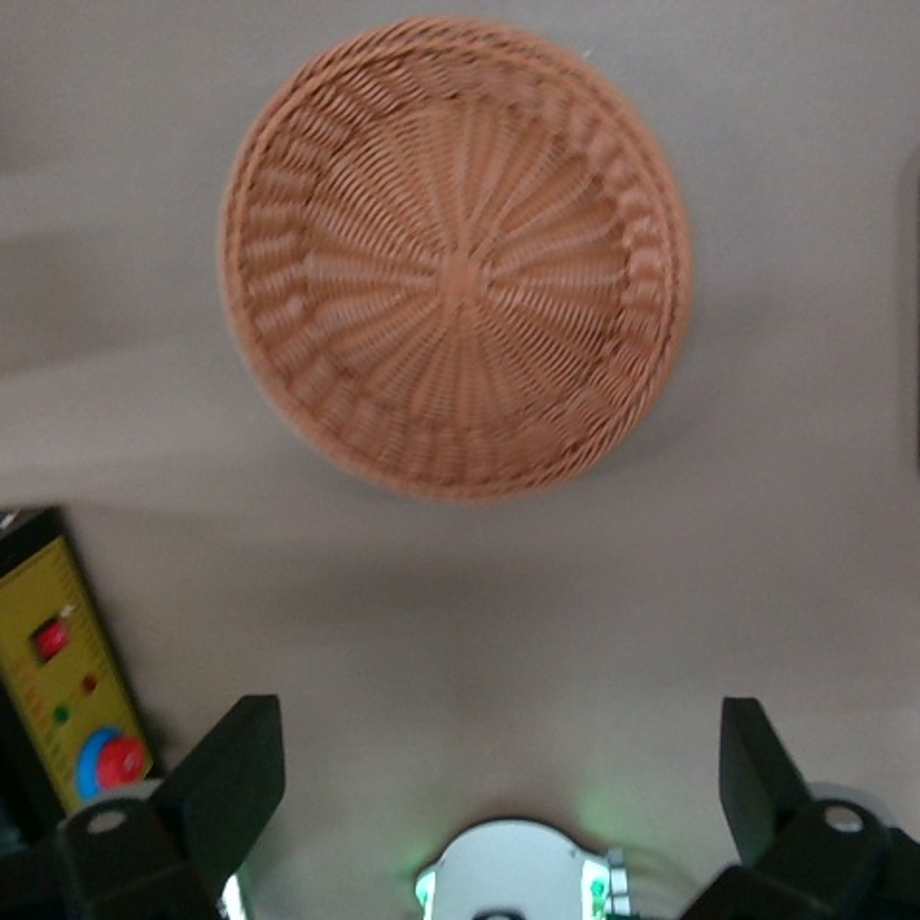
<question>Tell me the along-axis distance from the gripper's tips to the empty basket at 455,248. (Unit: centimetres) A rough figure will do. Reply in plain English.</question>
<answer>36 cm forward.</answer>
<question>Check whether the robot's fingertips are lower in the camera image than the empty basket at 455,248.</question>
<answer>Yes.</answer>
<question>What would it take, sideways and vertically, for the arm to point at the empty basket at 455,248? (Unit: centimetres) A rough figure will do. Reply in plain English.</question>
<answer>Slide 6 cm left and 14 cm up.</answer>
